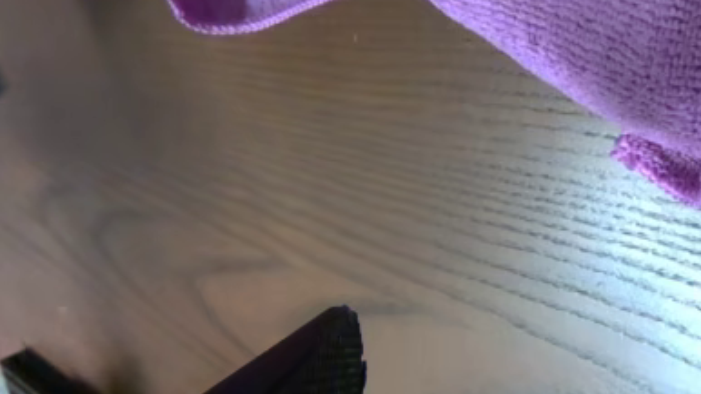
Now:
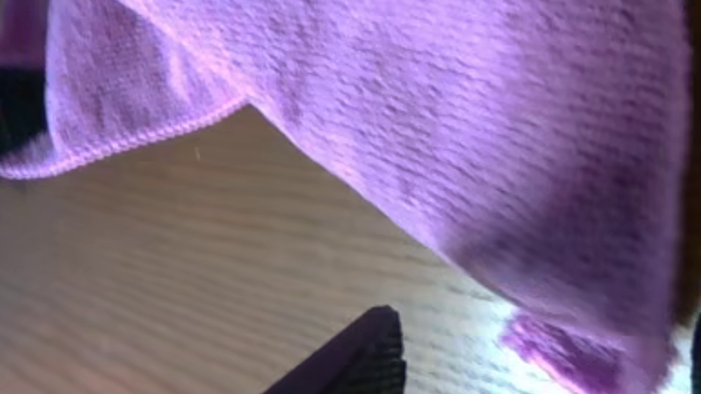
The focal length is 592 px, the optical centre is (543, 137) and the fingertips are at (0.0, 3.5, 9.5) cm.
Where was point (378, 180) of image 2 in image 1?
[508, 33]
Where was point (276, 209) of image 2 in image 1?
[427, 79]
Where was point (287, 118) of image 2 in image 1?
out of view
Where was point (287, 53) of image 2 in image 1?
out of view
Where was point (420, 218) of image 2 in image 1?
[543, 62]
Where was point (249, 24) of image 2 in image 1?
out of view
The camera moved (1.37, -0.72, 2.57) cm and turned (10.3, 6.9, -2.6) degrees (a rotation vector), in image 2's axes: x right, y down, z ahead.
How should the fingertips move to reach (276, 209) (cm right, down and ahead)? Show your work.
Match in image 1: (427, 79)
Lens distortion: small
Corrected for the turn = (427, 79) rotated by (-10.3, -6.9, 2.6) degrees = (351, 179)
Disparity in x = 351 - 276 = 75 px
Pixels from centre = 351 - 543 = -192 px
Depth = (focal length · move right - pixels from centre · move ahead) / disparity = (592 · 1.37 - (-192) · 2.57) / 75 = (811.04 - (-493.44)) / 75 = 1304.48 / 75 = 17.4 cm
Right of the camera = (x - centre x) · depth / focal length = (276 - 543) · 17.4 / 592 = -7.8 cm
Down from the camera = (y - centre y) · depth / focal length = (209 - 137) · 17.4 / 592 = 2.1 cm
Offset = (right, down, depth) - fingertips = (-7.8, 2.1, 17.4) - (0.0, 3.5, 9.5) = (-7.8, -1.4, 7.9) cm
Between the fingers? no
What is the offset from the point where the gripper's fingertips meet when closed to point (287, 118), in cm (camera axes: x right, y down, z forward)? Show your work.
Match in image 1: out of view, so can't triangulate
Estimated depth ≈ 13.4 cm
Right of the camera = (x - centre x) · depth / focal length = (287 - 543) · 13.4 / 592 = -5.8 cm
Down from the camera = (y - centre y) · depth / focal length = (118 - 137) · 13.4 / 592 = -0.4 cm
Offset = (right, down, depth) - fingertips = (-5.8, -0.4, 13.4) - (0.0, 3.5, 9.5) = (-5.8, -3.9, 3.9) cm
Between the fingers? no
